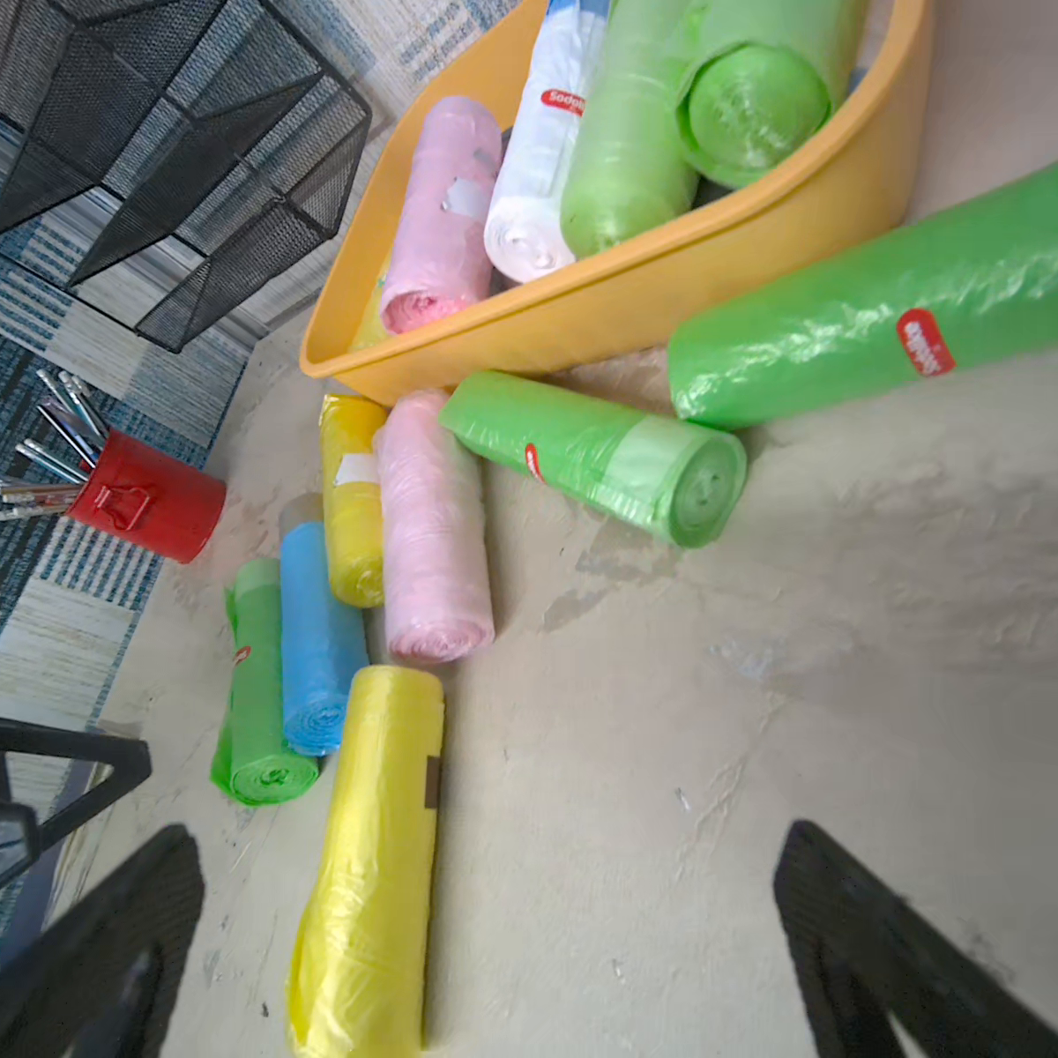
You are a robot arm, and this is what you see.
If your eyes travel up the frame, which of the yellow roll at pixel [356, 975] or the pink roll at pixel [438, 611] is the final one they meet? The pink roll.
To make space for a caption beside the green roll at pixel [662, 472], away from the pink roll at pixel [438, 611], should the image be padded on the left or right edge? Right.
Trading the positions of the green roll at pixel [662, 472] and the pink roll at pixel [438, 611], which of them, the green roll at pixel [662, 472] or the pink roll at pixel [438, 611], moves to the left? The green roll.
